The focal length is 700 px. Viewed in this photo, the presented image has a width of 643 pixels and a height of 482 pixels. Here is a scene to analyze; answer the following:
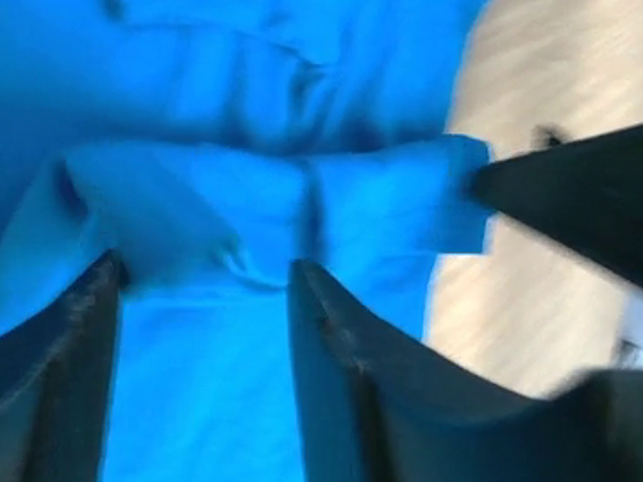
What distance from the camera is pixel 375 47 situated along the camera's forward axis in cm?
24.5

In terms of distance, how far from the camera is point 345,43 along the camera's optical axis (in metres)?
0.231

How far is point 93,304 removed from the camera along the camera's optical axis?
0.364 feet

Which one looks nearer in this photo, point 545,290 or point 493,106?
point 493,106

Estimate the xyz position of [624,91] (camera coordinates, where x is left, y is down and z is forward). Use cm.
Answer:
(-19.1, -9.6, 46.6)

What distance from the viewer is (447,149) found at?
27.2 cm

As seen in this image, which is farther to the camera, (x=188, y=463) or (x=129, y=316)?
(x=188, y=463)

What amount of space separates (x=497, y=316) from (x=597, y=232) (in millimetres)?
194

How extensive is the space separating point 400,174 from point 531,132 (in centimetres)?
16.1

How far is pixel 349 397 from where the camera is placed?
0.084 m

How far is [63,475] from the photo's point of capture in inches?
3.29

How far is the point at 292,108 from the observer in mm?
226

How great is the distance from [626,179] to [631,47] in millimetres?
235

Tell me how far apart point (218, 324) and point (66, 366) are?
0.135m

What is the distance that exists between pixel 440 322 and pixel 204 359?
194 millimetres

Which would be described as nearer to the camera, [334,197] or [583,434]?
[583,434]

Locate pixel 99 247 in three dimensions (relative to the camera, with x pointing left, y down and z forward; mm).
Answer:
(56, 2, 173)

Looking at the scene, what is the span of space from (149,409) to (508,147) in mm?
242

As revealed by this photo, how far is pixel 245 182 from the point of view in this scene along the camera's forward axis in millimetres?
202

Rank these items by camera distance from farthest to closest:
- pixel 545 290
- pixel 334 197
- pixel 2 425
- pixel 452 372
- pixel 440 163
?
pixel 545 290 > pixel 440 163 > pixel 334 197 > pixel 452 372 > pixel 2 425

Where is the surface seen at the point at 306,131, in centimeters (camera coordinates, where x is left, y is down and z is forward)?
(0.5, -3.7, 23.3)

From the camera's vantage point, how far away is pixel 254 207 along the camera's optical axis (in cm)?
20.7

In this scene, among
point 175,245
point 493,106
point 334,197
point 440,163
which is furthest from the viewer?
point 493,106
